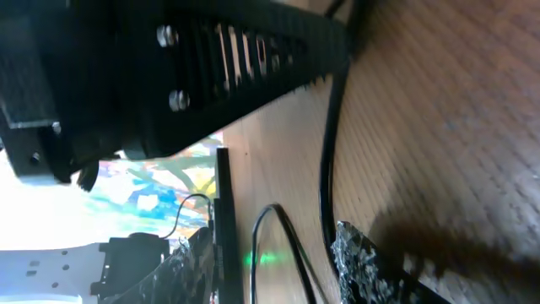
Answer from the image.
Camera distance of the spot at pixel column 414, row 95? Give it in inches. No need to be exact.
3 inches, roughly.

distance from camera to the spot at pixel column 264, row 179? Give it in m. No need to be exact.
0.24 metres from the camera.

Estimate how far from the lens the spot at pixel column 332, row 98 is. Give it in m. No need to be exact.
The camera is 0.12 metres from the spot at pixel column 332, row 98.

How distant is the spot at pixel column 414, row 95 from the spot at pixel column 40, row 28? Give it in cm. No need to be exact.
The distance is about 10 centimetres.

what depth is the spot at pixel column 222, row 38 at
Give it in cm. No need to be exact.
Close to 9 centimetres.

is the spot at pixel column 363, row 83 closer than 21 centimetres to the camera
Yes.

